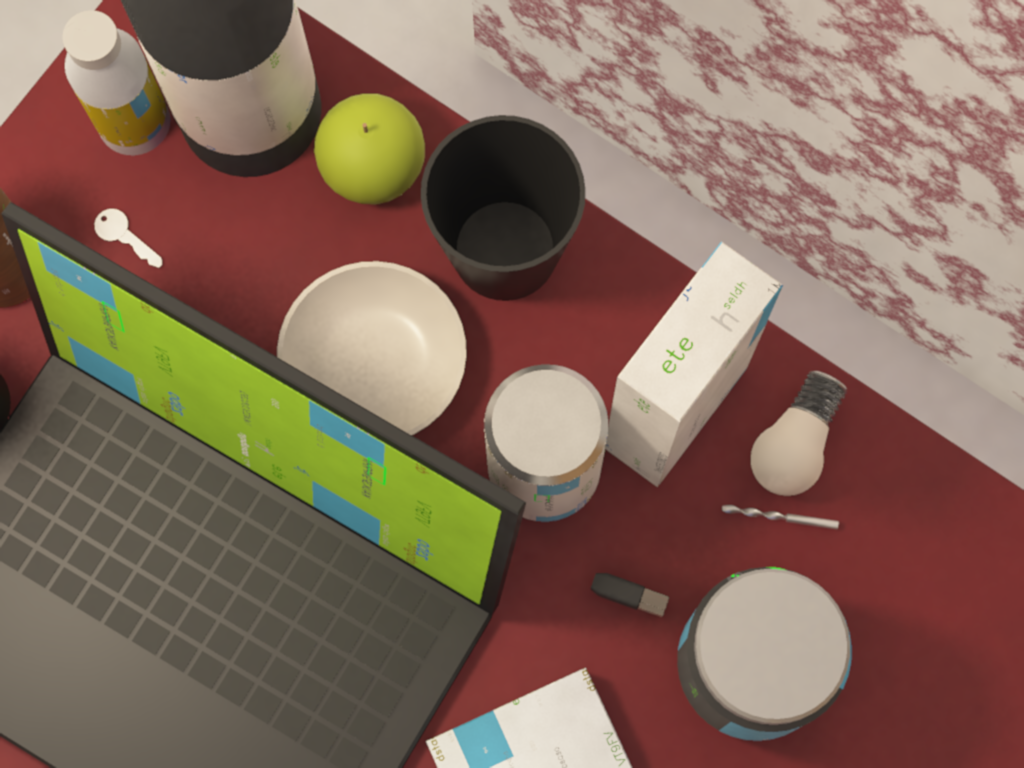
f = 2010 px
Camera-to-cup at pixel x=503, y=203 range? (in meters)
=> 1.22 m
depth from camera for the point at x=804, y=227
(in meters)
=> 1.98 m
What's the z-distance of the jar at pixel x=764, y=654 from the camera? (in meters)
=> 1.07 m
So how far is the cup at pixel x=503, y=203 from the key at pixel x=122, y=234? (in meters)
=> 0.23 m
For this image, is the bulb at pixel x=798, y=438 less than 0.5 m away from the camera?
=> no
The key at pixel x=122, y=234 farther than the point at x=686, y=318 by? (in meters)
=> 0.19 m
